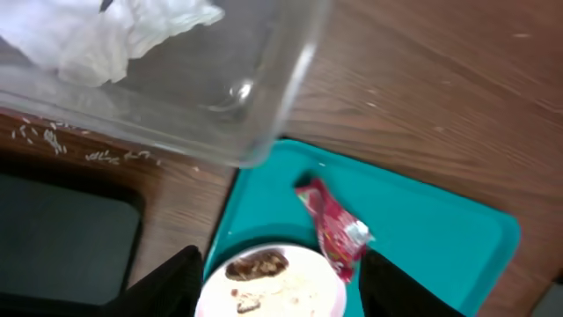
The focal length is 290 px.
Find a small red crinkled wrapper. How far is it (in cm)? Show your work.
Location: (334, 224)
Endpoints: (317, 238), (353, 215)
Span in pixels = sqrt((353 - 317)^2 + (238 - 215)^2) = 43 px
Physical span: about 5.1 cm
Distance = focal length * physical span / span in pixels = 290 * 5.1 / 43 = 34.4 cm
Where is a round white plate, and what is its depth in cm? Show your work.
Location: (295, 283)
Endpoints: (208, 280), (342, 280)
Span in pixels = 342 - 208 = 134 px
Physical span: about 16.6 cm
Distance = focal length * physical span / span in pixels = 290 * 16.6 / 134 = 35.9 cm
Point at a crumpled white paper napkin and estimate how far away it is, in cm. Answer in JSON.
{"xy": [97, 35], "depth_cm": 23.0}
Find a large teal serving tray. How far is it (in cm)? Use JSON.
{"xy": [432, 233], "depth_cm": 38.6}
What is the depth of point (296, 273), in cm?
35.5
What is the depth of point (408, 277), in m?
0.07
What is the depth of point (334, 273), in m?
0.36
